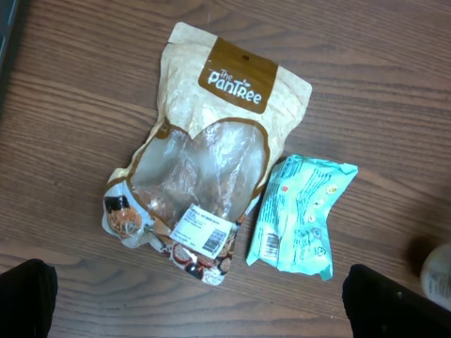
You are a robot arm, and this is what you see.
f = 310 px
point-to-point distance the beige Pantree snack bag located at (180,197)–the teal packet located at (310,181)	122 millimeters.
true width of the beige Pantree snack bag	119 millimeters.
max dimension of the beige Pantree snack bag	212 millimeters.
